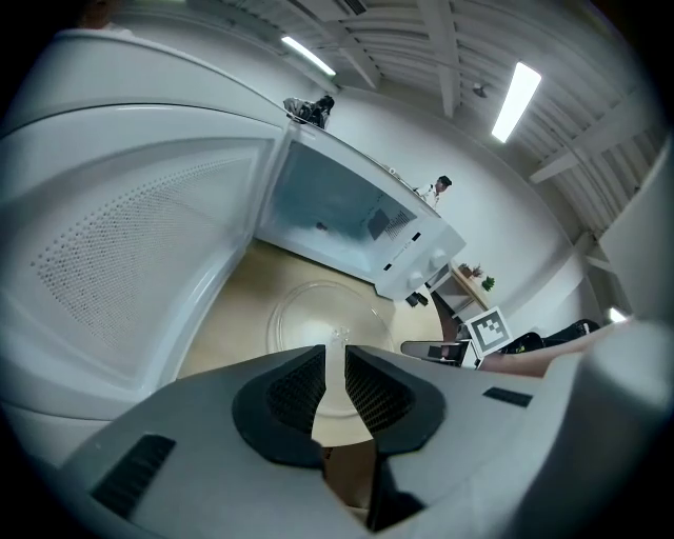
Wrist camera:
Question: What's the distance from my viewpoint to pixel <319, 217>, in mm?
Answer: 480

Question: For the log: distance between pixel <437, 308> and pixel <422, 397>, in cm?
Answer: 310.5

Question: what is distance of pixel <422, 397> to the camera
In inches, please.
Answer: 1.9

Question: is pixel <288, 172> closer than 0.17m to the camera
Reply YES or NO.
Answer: NO

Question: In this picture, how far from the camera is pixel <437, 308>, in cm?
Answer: 252.9

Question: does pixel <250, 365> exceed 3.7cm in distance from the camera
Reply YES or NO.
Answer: YES

